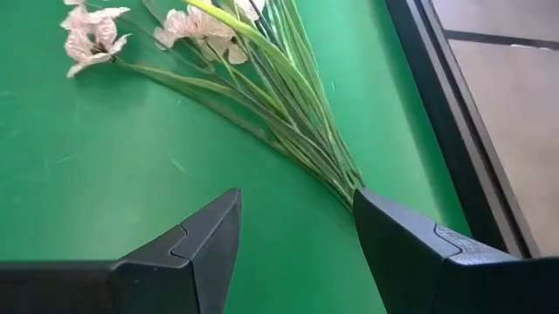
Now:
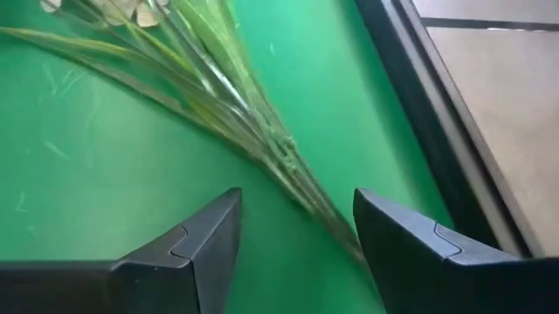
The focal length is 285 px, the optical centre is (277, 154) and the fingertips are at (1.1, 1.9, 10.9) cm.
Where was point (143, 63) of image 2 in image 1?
[236, 99]
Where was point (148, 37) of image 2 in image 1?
[241, 77]
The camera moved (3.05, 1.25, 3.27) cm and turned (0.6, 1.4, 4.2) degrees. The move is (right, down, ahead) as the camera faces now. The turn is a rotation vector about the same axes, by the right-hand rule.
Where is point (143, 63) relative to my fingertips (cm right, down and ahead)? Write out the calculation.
Match in image 1: (236, 99)
Lens distortion: small
Without the rotation = (236, 99) rotated by (-0.6, -1.4, -4.2) degrees = (225, 105)
Shift in x = 225 - 143 = 82 px
Pixels from centre = 225 - 277 = -52 px
Depth = (focal length × move right - pixels from centre × move ahead) / shift = (285 × 3.05 - (-52) × 3.27) / 82 = (869.25 - (-170.04)) / 82 = 1039.29 / 82 = 12.7 cm
Right of the camera = (x - centre x) × depth / focal length = (143 - 277) × 12.7 / 285 = -6.0 cm
Down from the camera = (y - centre y) × depth / focal length = (63 - 154) × 12.7 / 285 = -4.1 cm
Offset = (right, down, depth) - fingertips = (-6.0, -4.1, 12.7) - (1.1, 1.9, 10.9) = (-7.1, -6.0, 1.8) cm
If I closed now, would that point be between the fingertips? no
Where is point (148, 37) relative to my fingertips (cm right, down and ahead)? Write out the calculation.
Match in image 1: (241, 77)
Lens distortion: small
Without the rotation = (241, 77) rotated by (-0.6, -1.4, -4.2) degrees = (229, 83)
Shift in x = 229 - 148 = 81 px
Pixels from centre = 229 - 277 = -48 px
Depth = (focal length × move right - pixels from centre × move ahead) / shift = (285 × 3.05 - (-48) × 3.27) / 81 = (869.25 - (-156.96)) / 81 = 1026.21 / 81 = 12.7 cm
Right of the camera = (x - centre x) × depth / focal length = (148 - 277) × 12.7 / 285 = -5.7 cm
Down from the camera = (y - centre y) × depth / focal length = (37 - 154) × 12.7 / 285 = -5.2 cm
Offset = (right, down, depth) - fingertips = (-5.7, -5.2, 12.7) - (1.1, 1.9, 10.9) = (-6.8, -7.1, 1.8) cm
If I closed now, would that point be between the fingertips? no
